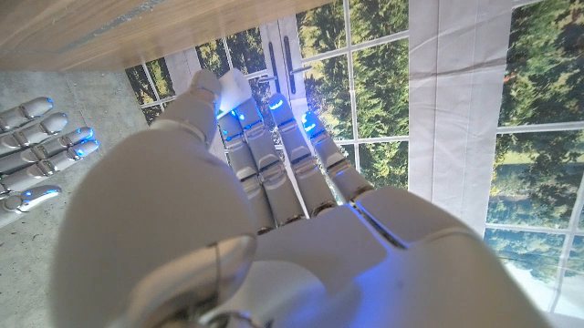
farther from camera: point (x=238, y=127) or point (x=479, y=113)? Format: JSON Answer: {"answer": "point (x=479, y=113)"}
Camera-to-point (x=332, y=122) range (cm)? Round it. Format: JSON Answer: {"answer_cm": 52}
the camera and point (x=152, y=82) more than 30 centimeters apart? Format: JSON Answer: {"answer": true}
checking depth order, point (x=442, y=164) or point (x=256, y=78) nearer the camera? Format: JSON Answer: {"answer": "point (x=442, y=164)"}
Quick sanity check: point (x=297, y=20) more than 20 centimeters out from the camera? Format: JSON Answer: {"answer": true}
